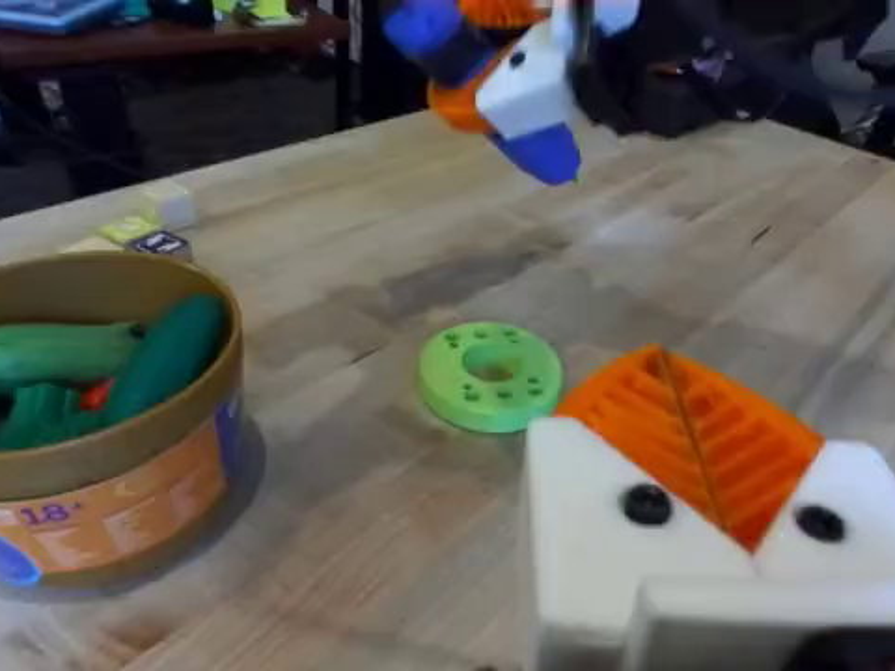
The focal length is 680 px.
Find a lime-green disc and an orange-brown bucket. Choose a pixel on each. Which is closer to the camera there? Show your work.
Lime-green disc: at (489, 379), depth ~ 42.4 cm
Orange-brown bucket: at (90, 504), depth ~ 25.2 cm
Compare the depths: 25.2 < 42.4
Closer: orange-brown bucket
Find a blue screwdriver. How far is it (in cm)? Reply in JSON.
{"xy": [549, 153], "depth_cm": 38.0}
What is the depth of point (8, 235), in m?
0.511
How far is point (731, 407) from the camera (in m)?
0.144
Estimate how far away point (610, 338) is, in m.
0.484
